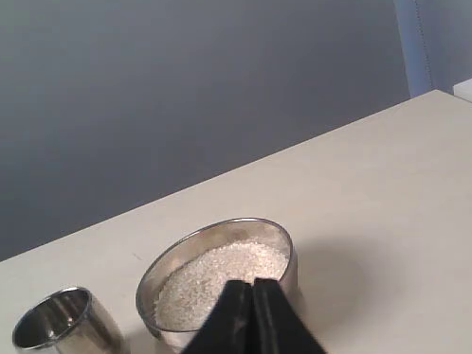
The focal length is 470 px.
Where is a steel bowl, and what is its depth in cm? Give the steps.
Pixel: (216, 281)
Opposite edges: (140, 315), (290, 238)
Size in the image = √((290 - 140)² + (315 - 238)²) = 169 px
Physical size ≈ 13.5 cm
Distance = focal length × physical size / size in the image = 470 × 13.5 / 169 = 37.5 cm
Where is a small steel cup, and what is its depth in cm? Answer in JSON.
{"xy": [72, 342], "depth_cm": 36.2}
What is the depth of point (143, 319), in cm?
36.0
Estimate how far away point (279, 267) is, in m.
0.396
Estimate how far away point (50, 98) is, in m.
0.784
